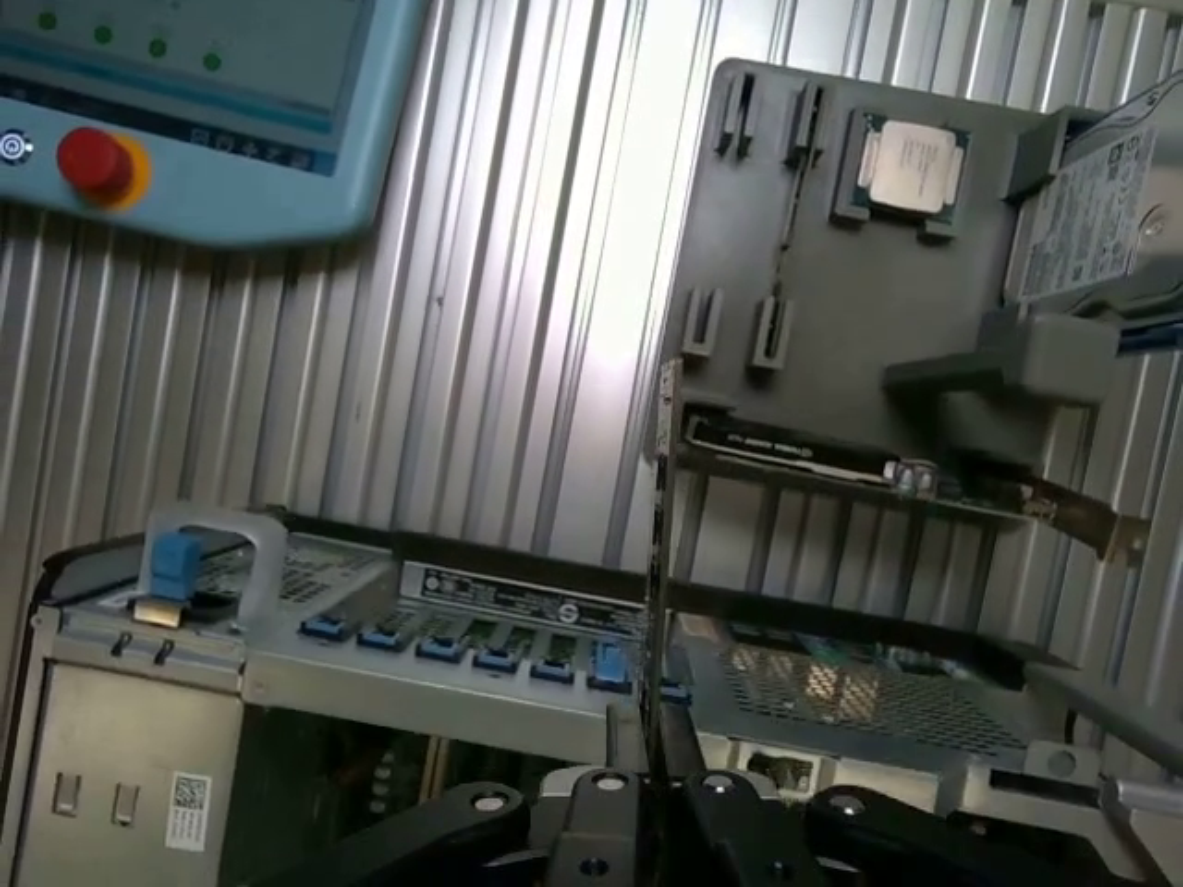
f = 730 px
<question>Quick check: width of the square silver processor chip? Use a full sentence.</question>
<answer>To grasp the square silver processor chip, the gripper must open about 2.0 in.</answer>
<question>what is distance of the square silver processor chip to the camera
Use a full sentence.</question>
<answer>Measured from the camera, the square silver processor chip is 14.4 in away.</answer>
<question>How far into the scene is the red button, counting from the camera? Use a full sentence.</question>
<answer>From the look of it, the red button is 13.4 in from the camera.</answer>
